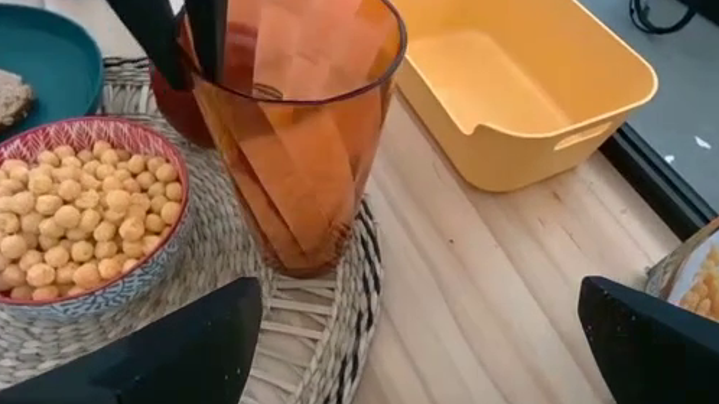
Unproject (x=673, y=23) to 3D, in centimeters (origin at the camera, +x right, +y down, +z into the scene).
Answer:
(137.9, -78.3, 199.0)

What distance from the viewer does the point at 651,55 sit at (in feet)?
6.20

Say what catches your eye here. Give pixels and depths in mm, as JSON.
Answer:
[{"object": "orange translucent faceted cup", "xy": [296, 110], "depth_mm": 170}]

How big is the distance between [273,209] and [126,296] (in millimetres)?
93

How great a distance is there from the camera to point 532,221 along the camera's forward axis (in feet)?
1.11

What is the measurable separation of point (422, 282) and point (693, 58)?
7.202 feet

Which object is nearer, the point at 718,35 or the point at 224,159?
the point at 224,159

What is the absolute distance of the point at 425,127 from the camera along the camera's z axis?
385 mm

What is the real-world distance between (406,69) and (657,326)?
1.035ft

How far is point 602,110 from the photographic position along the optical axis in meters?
0.35

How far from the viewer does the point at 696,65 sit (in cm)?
186.4

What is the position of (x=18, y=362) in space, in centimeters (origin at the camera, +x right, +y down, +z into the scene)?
(-18.6, 8.8, 26.0)

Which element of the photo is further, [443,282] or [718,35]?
[718,35]

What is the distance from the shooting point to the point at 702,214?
1.066 ft

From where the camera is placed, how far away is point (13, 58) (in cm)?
37.3

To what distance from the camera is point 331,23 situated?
0.22m

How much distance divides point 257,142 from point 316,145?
23mm

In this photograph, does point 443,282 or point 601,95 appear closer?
point 443,282
